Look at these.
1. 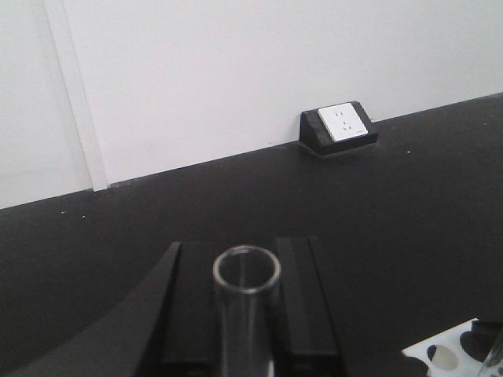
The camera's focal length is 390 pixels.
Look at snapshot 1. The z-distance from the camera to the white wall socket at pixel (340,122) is 83.2 cm.
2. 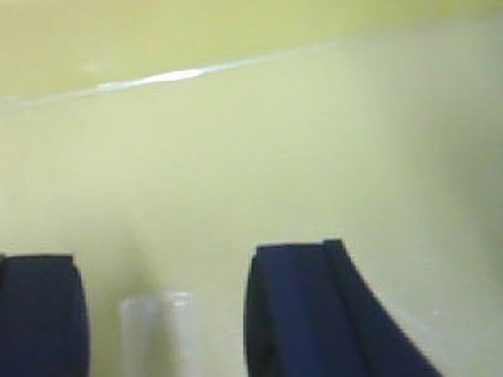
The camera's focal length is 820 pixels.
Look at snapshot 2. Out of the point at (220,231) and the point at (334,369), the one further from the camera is the point at (220,231).
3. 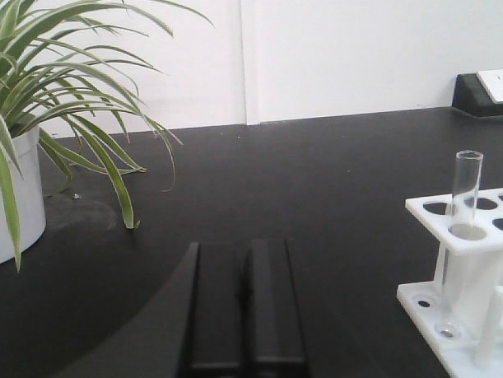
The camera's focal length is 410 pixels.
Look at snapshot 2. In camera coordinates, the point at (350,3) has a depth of 19.4 cm.
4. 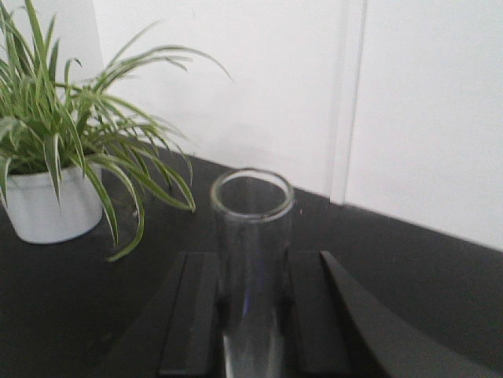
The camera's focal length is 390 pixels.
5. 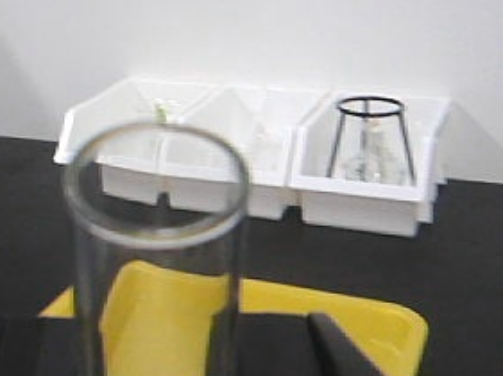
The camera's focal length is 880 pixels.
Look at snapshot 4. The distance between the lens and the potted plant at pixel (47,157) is 46.4 cm.
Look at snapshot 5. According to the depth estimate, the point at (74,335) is 10.9 cm from the camera.
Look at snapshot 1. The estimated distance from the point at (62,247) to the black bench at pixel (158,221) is 14.3 cm.
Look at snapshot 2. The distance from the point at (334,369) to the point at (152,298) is 8.9 cm.
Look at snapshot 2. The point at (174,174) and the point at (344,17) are 5.7 cm apart.
